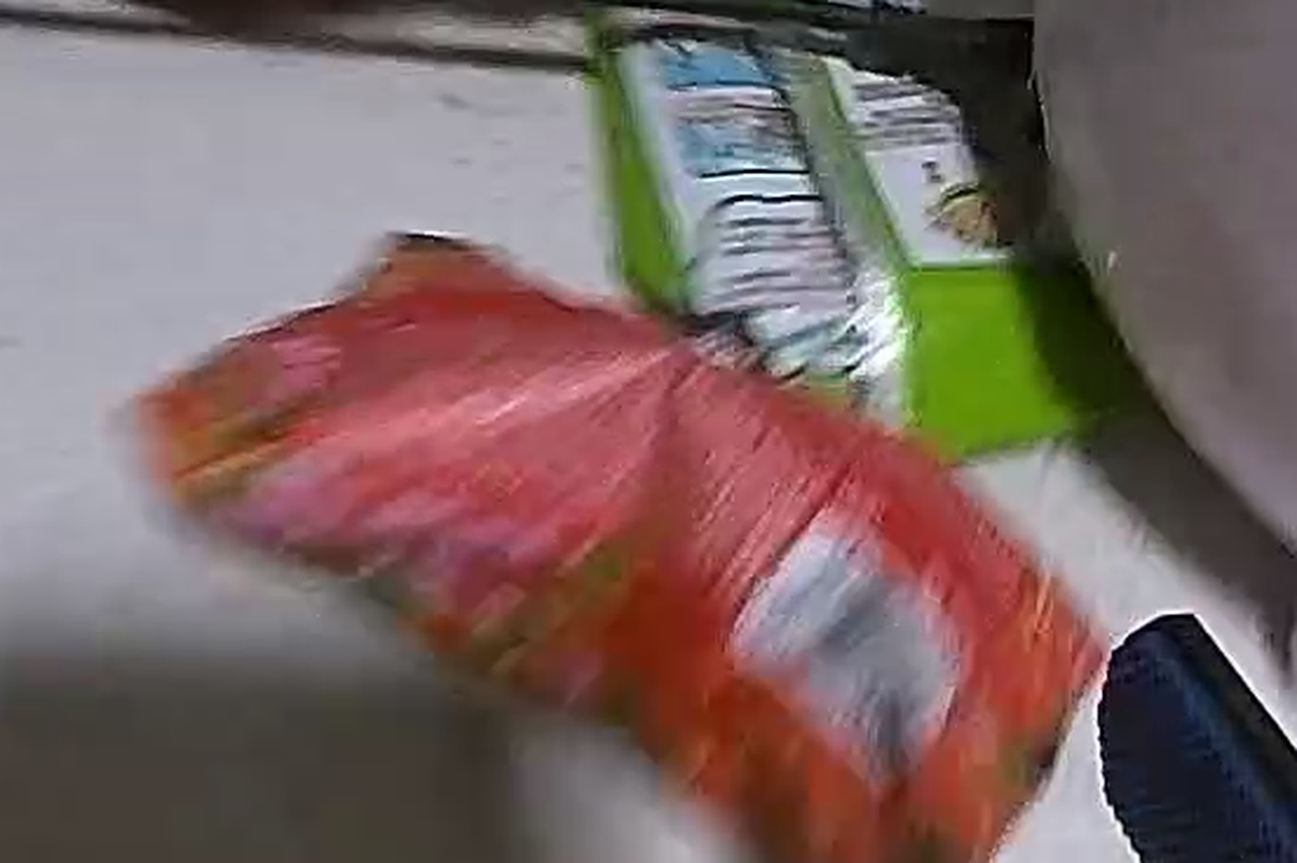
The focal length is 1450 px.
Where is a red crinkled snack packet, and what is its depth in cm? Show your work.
Pixel: (629, 575)
Opposite edges: (524, 701), (744, 357)
Apparent size = sqrt((744 - 524)^2 + (701 - 357)^2) = 408 px
Physical size ≈ 5.3 cm
Distance = focal length * physical size / apparent size = 1450 * 5.3 / 408 = 18.8 cm
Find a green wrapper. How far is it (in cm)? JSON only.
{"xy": [805, 165], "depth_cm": 24.9}
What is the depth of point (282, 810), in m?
0.183
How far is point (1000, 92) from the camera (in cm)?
26.7
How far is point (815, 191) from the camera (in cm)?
24.6
